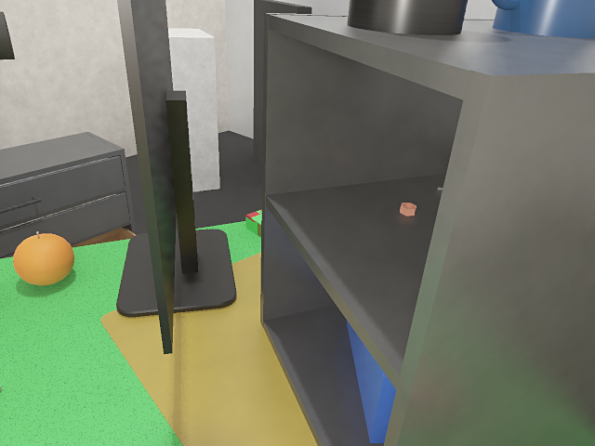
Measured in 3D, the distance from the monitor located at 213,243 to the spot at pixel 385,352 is 52 cm.
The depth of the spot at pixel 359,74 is 48 cm.
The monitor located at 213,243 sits 77 cm from the camera.
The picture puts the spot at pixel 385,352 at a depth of 30 cm.
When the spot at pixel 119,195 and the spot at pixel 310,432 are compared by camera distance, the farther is the spot at pixel 119,195.
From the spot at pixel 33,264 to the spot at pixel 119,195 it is 102 cm.
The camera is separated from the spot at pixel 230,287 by 67 cm.
